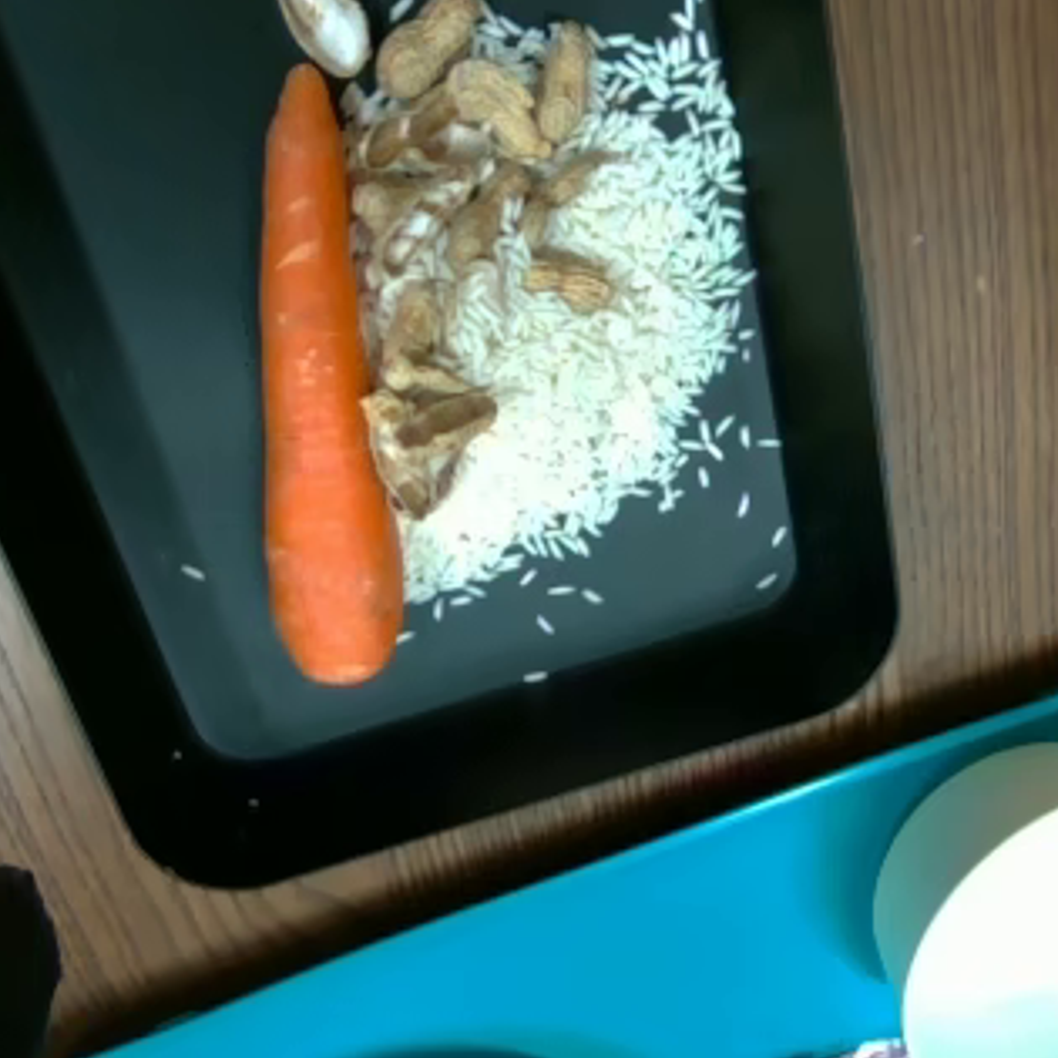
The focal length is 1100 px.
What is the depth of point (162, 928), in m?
0.303
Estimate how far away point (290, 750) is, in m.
0.289
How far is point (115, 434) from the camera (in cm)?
25.2
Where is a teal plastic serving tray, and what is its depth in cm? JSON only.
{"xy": [673, 972], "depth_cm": 34.2}
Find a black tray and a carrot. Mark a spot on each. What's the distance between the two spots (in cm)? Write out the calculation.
Black tray: at (28, 72), depth ≈ 22.4 cm
Carrot: at (327, 512), depth ≈ 24.2 cm
Difference across the image ≈ 10.8 cm
Depth difference = 24.2 − 22.4 = 1.8 cm
Distance = √(difference across the image² + depth difference²) = √(10.8² + 1.8²) = 10.9 cm
